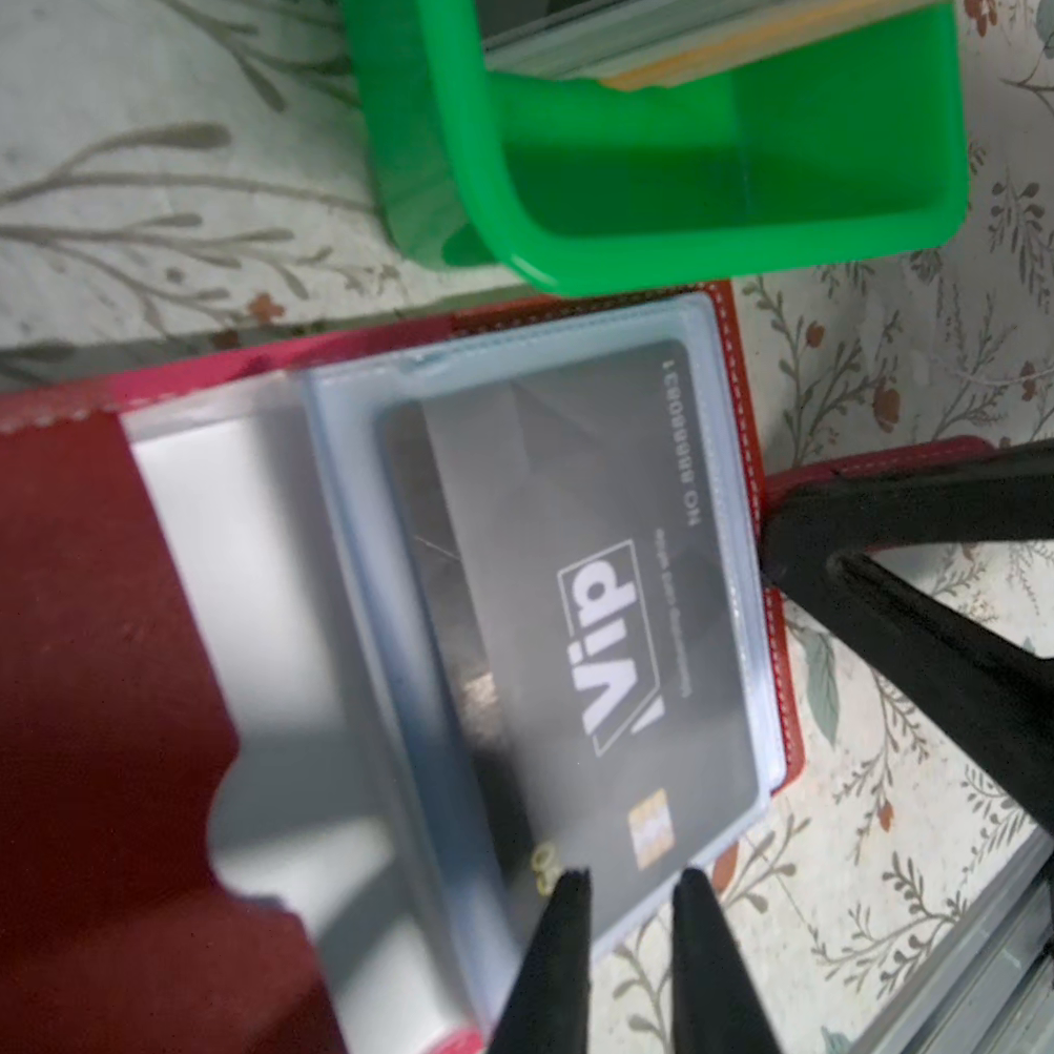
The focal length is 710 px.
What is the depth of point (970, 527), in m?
0.118
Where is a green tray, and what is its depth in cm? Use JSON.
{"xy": [800, 160], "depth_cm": 13.4}
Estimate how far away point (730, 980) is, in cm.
7.3
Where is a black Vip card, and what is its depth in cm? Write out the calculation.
Location: (548, 471)
Opposite edges: (528, 376), (655, 887)
Apparent span = √((655 - 528)² + (887 - 376)²) = 527 px
Actual span ≈ 8.4 cm
Distance = focal length · actual span / apparent span = 710 · 8.4 / 527 = 11.3 cm
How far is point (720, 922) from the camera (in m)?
0.083
